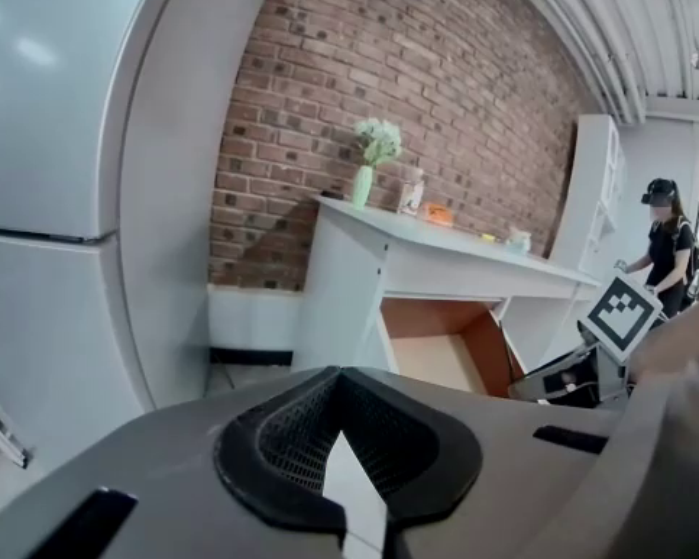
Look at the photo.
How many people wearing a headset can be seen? One person
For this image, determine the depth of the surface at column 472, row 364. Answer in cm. 44.5 centimetres
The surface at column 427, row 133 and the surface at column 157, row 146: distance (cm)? 90.4 centimetres
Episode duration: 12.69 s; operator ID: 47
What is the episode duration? 12.69 s
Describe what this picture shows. A wide-angle view past a dark gripper shows a white counter with a vase of flowers against a brick wall, a tall silver appliance on the left, and a person in a headset on the right.
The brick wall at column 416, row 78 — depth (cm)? 64.3 centimetres
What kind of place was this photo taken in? It is an indoor room with a fridge-like appliance and a long white counter.
